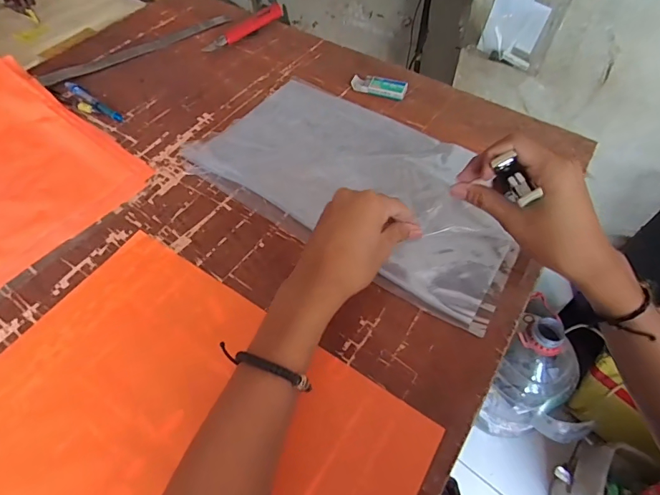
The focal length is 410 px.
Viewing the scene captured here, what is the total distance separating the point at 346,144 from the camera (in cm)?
51.9

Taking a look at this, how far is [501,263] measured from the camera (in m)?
0.43

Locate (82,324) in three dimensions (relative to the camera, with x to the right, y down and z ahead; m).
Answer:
(-0.233, 0.072, 0.401)

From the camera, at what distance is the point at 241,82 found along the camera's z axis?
0.60m

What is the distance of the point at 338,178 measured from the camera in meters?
0.49

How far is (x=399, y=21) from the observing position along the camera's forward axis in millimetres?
1007

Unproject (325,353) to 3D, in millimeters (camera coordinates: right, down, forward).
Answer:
(-4, 95, 380)

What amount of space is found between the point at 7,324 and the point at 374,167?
408 millimetres

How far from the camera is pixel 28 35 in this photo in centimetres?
71.5

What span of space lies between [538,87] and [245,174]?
552 mm

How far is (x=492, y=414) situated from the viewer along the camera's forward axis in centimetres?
98.5

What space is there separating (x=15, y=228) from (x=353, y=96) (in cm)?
44.3

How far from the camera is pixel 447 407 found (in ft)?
1.15

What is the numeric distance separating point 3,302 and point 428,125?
1.706 feet

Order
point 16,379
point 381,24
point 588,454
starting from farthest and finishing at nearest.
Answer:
point 381,24 > point 588,454 > point 16,379

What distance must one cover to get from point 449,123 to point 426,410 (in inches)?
14.67

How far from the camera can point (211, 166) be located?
19.50 inches

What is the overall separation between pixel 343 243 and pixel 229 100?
36.6 centimetres

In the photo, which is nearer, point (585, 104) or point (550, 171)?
point (550, 171)

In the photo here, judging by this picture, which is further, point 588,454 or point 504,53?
point 588,454

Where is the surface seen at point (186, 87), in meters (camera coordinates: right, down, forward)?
(-0.211, -0.237, 0.599)

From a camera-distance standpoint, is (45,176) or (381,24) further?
(381,24)

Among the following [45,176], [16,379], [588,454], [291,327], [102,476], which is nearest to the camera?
[291,327]
